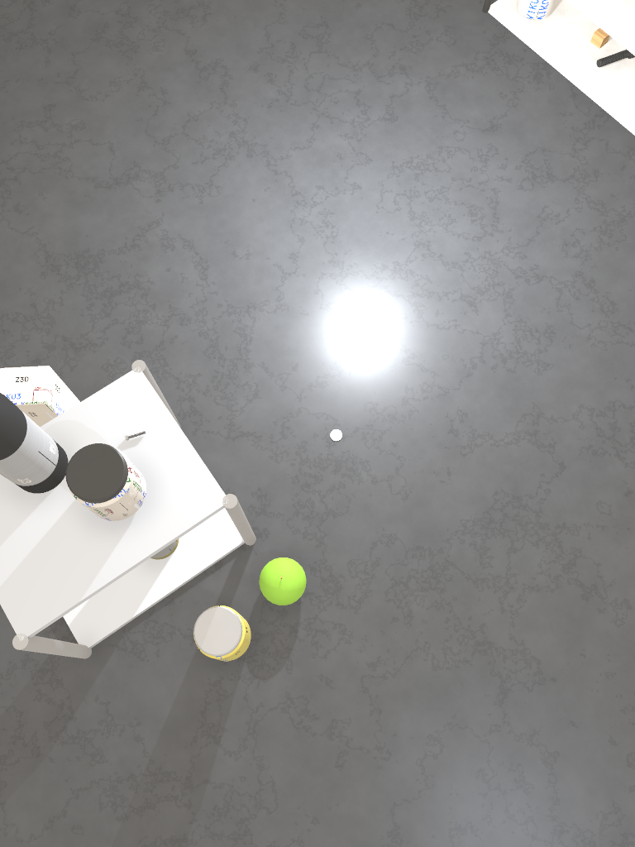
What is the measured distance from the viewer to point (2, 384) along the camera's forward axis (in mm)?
1202

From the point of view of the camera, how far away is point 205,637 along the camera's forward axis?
1.11m

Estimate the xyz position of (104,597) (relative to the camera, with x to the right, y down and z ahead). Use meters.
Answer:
(-0.347, 0.284, 1.233)

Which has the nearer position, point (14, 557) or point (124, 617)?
point (14, 557)

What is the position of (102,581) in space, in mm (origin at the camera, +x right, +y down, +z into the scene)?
(-279, 206, 985)

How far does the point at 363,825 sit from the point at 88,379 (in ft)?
2.86

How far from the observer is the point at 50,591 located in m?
0.98

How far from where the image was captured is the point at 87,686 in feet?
3.94

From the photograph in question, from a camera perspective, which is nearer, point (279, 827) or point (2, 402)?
point (2, 402)

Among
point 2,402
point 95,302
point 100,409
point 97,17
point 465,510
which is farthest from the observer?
point 97,17

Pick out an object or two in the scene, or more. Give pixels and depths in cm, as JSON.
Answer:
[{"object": "jar", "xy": [222, 634], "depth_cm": 111.1}]

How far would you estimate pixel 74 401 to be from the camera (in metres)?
1.33

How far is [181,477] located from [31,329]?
57.5 centimetres

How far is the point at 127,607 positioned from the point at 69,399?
0.37 m

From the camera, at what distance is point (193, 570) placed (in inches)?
49.03

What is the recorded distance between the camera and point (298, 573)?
1195mm

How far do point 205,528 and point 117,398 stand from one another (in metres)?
0.30

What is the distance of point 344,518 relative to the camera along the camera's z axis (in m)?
1.28
